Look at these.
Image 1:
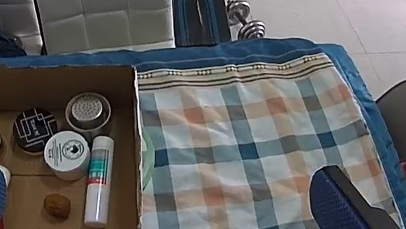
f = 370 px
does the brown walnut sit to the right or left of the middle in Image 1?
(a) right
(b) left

(b) left

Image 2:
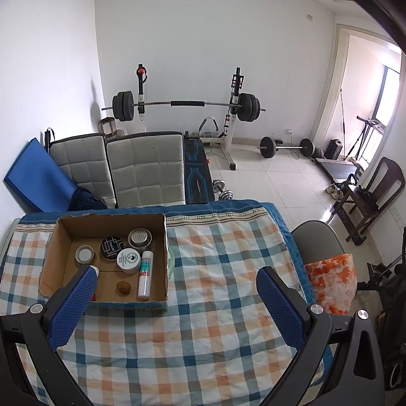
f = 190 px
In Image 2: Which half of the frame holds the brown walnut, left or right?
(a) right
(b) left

(b) left

